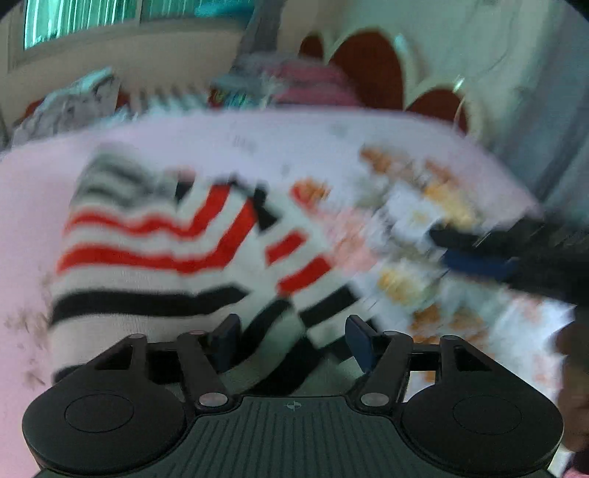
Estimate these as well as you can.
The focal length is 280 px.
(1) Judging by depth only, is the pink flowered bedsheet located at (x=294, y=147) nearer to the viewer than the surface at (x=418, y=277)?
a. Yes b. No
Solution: b.
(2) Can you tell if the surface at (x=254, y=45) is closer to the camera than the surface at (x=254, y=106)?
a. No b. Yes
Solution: a.
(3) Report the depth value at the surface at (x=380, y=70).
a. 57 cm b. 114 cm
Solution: b.
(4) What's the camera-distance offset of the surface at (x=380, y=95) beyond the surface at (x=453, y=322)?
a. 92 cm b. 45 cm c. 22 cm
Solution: a.
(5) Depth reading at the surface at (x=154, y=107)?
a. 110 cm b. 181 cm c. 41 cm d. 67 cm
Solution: a.
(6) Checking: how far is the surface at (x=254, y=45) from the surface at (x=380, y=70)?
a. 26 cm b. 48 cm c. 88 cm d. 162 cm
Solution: c.
